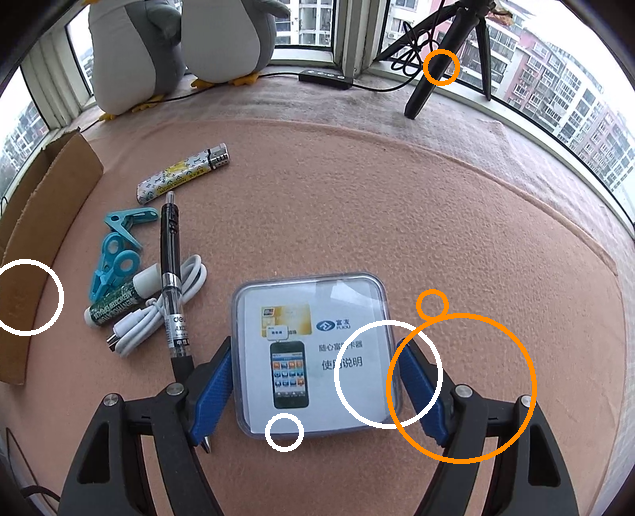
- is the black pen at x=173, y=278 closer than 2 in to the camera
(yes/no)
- No.
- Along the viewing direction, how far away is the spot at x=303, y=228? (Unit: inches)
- The camera is separated from the spot at x=303, y=228 by 5.8 in.
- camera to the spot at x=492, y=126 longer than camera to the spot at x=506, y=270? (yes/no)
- Yes.
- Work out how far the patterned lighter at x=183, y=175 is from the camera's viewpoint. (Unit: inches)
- The distance between the camera and the patterned lighter at x=183, y=175 comes out to 6.1 in.
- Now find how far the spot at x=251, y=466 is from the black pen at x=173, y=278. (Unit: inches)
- From the black pen at x=173, y=278 to the spot at x=251, y=466 it is 4.2 in.
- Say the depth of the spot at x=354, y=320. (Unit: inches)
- In this image, the depth of the spot at x=354, y=320 is roughly 4.0 in.
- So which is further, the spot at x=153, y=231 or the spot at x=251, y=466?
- In this photo, of the spot at x=153, y=231 and the spot at x=251, y=466, the more distant one is the spot at x=153, y=231.
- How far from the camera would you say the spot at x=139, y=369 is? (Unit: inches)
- In camera coordinates, the spot at x=139, y=369 has a depth of 4.3 in.
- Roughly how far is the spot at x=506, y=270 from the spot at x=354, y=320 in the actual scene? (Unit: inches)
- Straight-line distance, the spot at x=506, y=270 to the spot at x=354, y=320: 5.2 in.
